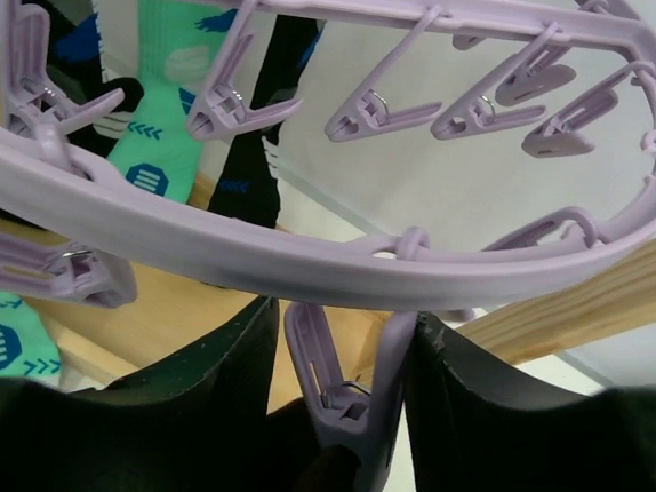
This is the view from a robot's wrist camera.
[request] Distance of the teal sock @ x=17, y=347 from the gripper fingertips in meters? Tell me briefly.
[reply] I estimate 0.348 m.
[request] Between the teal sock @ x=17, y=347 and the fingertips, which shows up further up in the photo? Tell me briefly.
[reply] The fingertips are further up in the photo.
